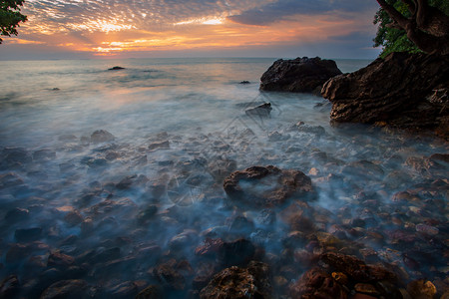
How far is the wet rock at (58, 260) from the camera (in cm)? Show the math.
Opposite edges: (47, 257), (74, 263)
True size ≈ 34.3 cm
Size in the image = √((74 - 47)² + (263 - 257)²) = 28 px
Focal length ≈ 230 px
Distance from the camera = focal length × true size / size in the image = 230 × 34.3 / 28 = 281.7 cm
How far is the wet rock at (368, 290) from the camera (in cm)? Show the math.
Opposite edges: (354, 286), (379, 292)
True size ≈ 26.9 cm
Size in the image = √((379 - 354)² + (292 - 286)²) = 26 px
Distance from the camera = focal length × true size / size in the image = 230 × 26.9 / 26 = 238.0 cm
